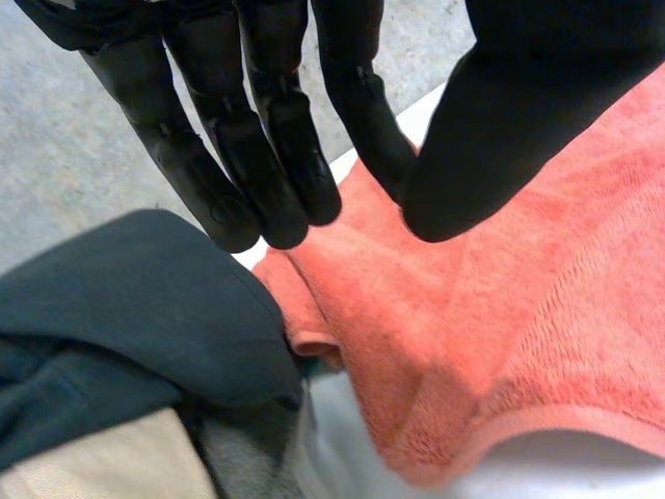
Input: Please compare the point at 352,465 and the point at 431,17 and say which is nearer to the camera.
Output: The point at 352,465.
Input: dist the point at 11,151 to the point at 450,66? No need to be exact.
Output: Approximately 716 millimeters.
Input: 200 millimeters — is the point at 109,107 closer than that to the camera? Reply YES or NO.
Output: NO.
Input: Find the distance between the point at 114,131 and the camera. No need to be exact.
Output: Approximately 548 millimeters.
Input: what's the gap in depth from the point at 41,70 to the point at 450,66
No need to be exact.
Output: Approximately 274 millimeters.
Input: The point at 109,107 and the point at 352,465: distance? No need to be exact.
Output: Approximately 544 millimeters.
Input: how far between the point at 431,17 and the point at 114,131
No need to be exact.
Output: Approximately 572 millimeters.
